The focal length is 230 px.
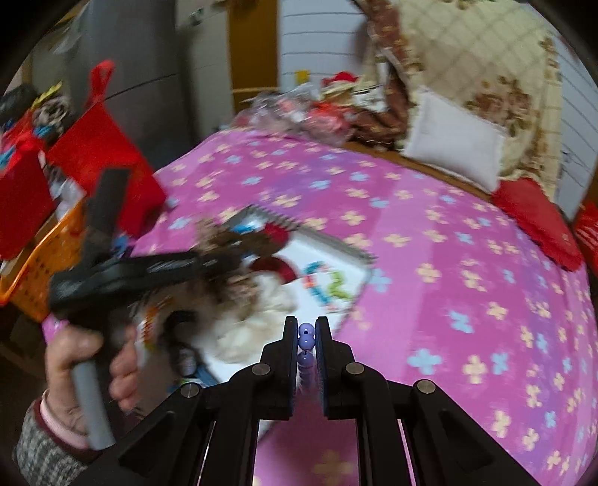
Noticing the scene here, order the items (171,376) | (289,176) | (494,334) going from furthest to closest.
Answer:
(289,176) > (494,334) > (171,376)

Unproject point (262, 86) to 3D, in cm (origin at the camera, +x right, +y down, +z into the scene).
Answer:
(-21.6, -98.8, 97.9)

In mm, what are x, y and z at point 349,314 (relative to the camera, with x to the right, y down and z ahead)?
(62, 63, 286)

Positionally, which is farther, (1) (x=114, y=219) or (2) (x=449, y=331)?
(2) (x=449, y=331)

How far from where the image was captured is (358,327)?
0.273 m

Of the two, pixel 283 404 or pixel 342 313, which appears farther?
pixel 342 313

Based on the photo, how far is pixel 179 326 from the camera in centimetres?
26.6

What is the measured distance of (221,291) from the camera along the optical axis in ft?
0.786

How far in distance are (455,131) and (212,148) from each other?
0.878 meters

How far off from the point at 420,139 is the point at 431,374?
0.817 m

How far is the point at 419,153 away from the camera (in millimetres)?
695

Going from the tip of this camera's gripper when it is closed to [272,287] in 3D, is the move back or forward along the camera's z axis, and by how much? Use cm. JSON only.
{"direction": "forward", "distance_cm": 14.5}

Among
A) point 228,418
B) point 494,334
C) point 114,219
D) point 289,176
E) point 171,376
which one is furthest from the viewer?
point 289,176

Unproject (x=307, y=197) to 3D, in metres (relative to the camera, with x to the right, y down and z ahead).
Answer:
(0.012, -0.137, 0.456)

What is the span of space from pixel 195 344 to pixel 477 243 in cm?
54.2

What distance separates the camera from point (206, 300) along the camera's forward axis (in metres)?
0.243

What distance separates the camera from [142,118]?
82.6 centimetres

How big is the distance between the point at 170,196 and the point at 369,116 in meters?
0.742

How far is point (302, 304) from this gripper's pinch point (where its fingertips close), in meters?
0.164

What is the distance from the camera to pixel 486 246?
14.87 inches

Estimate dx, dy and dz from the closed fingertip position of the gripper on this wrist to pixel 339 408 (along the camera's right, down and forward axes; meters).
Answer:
(0.012, 0.013, -0.062)

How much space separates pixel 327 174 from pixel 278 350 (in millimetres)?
511

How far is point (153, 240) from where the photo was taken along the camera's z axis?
14.53 inches

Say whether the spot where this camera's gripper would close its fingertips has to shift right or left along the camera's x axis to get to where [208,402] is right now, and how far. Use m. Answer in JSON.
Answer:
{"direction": "left", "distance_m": 0.033}

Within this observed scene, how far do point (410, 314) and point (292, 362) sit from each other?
24.8 centimetres

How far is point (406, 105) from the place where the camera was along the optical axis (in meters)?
0.688

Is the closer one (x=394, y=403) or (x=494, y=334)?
(x=394, y=403)
